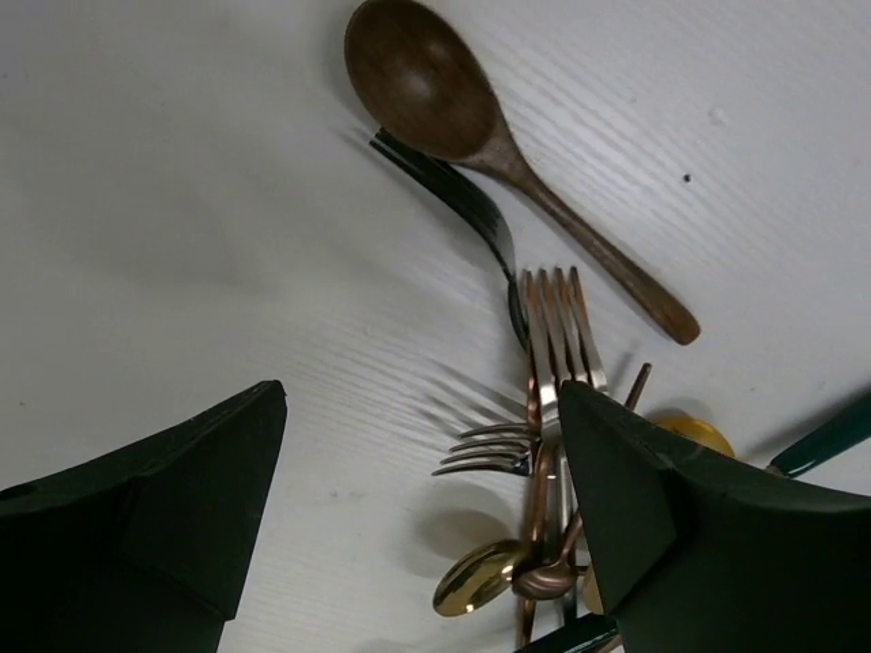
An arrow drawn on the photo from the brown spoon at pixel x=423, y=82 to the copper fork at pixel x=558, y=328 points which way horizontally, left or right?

right

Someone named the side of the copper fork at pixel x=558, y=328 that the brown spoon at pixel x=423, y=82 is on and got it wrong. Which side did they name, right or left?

right

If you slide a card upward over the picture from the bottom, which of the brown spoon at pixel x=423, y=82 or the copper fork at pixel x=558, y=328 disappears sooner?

the copper fork

